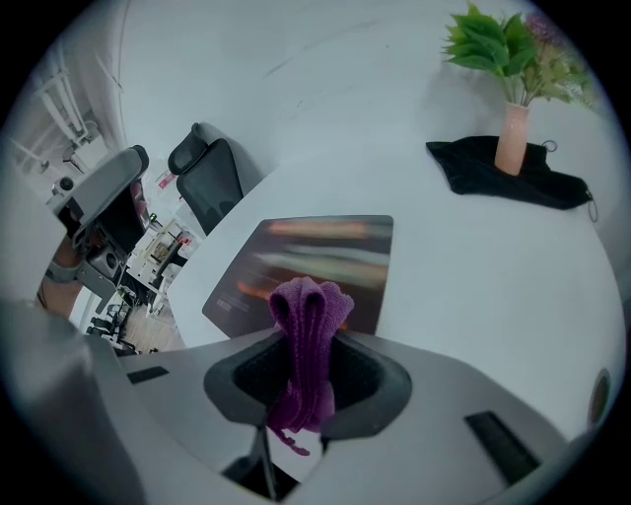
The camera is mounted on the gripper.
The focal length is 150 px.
Of the folded purple cloth at (308,330) and the spot at pixel (244,187), the camera is closer to the folded purple cloth at (308,330).
In camera coordinates, the spot at pixel (211,175) has a depth of 62 cm.
As far as I can tell, the spot at pixel (332,325) is 9 cm from the camera.
From the viewpoint of this photo, the spot at pixel (256,290) is 18 cm away.
Of the spot at pixel (177,204) and the spot at pixel (446,306), nearest the camera position is the spot at pixel (446,306).
The spot at pixel (281,209) is at a depth of 30 cm.
